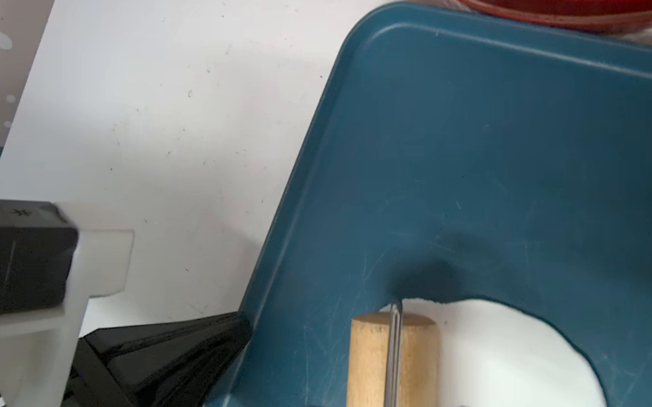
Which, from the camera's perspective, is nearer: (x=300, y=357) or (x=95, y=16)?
(x=300, y=357)

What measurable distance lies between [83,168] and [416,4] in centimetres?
33.5

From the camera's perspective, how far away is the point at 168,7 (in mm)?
384

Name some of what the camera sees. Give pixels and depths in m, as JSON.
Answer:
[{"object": "rolling pin", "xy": [366, 372], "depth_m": 0.173}, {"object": "dough", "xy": [518, 405], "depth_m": 0.180}]

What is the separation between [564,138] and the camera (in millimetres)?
184

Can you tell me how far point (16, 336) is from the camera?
0.175 meters

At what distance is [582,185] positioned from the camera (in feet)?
0.581

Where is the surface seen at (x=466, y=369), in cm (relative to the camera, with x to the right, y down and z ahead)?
(6.8, 7.4, 19.4)

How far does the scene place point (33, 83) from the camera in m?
0.502

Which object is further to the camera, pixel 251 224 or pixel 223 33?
pixel 223 33

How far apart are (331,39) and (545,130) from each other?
151 mm

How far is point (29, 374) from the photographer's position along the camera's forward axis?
183 mm

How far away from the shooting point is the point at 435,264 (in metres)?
0.212

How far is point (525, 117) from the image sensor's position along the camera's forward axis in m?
0.196

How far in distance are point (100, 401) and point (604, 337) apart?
22.0 centimetres

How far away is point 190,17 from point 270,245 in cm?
20.9

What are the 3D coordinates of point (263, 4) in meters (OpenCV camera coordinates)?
(-0.044, -0.139, 0.319)

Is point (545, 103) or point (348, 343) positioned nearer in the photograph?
point (545, 103)
